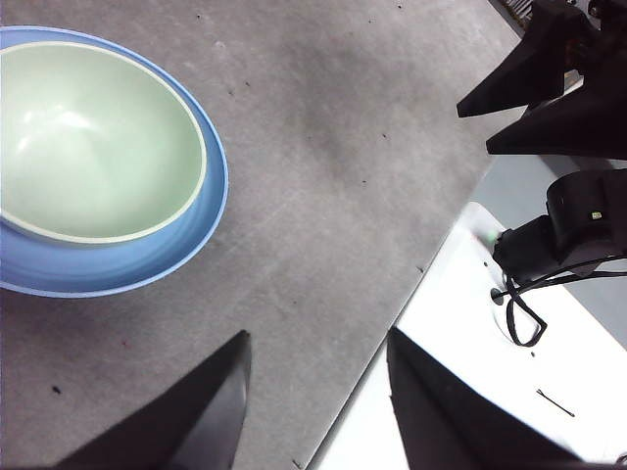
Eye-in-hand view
Question: Tell me whether the jaws would still fall short of the cabled mount near (568,236) once pushed 100 mm along their axis.
(a) No
(b) Yes
Answer: (b) Yes

Question: am i left of the cabled mount near (568,236)
(a) No
(b) Yes
Answer: (b) Yes

Question: pointing at the bowl near (93,137): required horizontal and vertical move
(a) 149 mm right; 29 mm down
(b) 149 mm left; 29 mm up
(c) 149 mm right; 29 mm up
(d) 149 mm left; 29 mm down
Answer: (b) 149 mm left; 29 mm up

